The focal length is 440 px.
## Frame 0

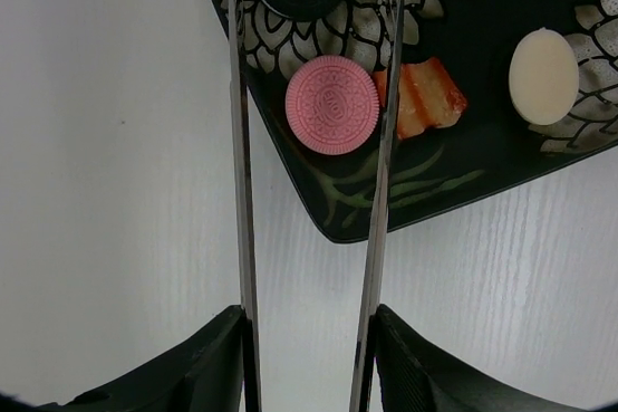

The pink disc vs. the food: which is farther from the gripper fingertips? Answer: The food.
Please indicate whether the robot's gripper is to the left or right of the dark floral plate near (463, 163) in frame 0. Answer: Left.
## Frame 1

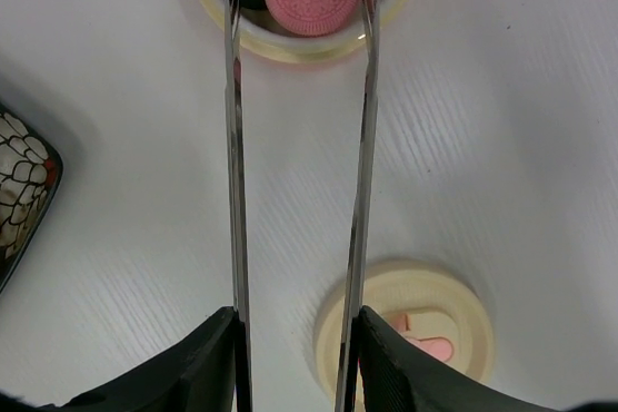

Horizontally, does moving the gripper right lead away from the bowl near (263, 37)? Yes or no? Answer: Yes.
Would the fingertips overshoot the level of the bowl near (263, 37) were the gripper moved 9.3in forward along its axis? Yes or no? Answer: Yes.
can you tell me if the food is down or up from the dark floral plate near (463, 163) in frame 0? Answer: Up.
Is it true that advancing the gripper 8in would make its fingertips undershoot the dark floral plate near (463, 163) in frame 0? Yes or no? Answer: No.
